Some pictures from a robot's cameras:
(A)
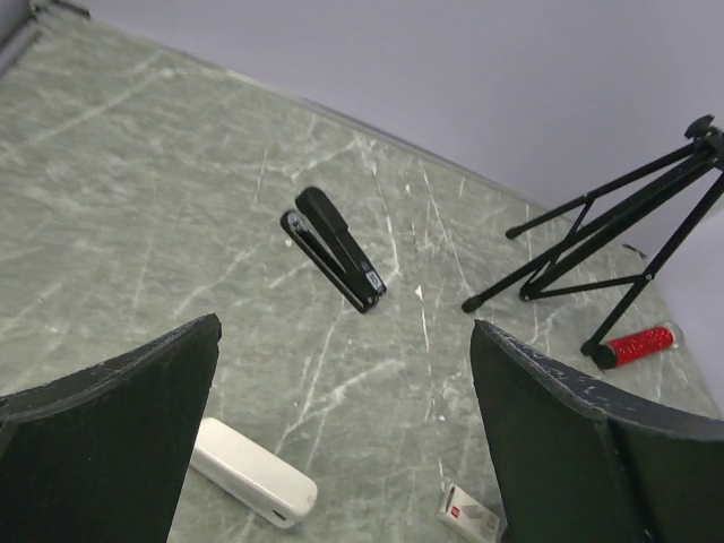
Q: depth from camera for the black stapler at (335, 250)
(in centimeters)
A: 49.2 cm
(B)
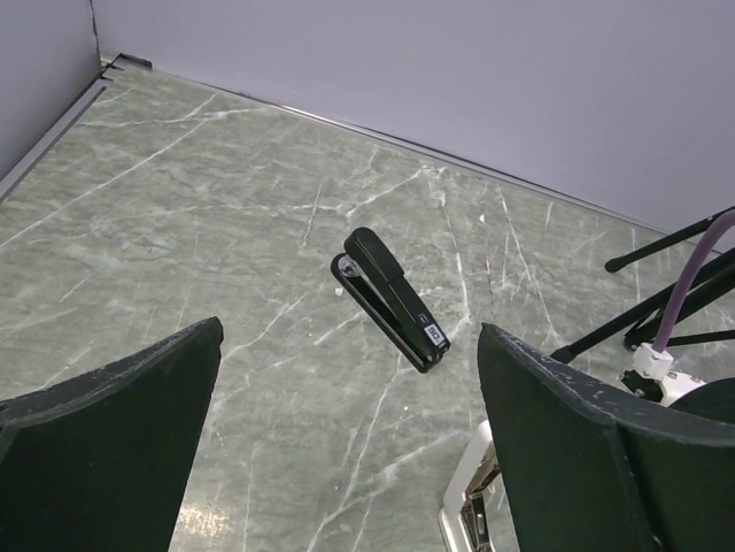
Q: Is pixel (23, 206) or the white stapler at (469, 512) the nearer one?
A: The white stapler at (469, 512)
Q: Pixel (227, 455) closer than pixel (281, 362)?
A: Yes
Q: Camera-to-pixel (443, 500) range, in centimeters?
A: 36.9 cm
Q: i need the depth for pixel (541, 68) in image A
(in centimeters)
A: 67.4 cm
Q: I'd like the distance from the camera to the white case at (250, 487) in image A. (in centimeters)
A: 31.4 cm
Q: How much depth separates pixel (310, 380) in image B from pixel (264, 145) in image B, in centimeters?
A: 16.8 cm
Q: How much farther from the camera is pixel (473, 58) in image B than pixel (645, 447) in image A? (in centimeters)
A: 51.7 cm
